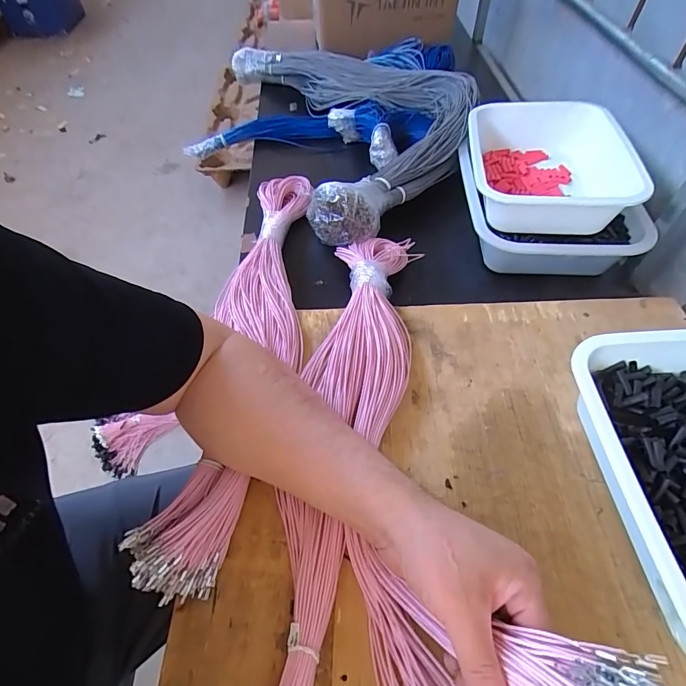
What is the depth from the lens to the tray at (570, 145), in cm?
61.3
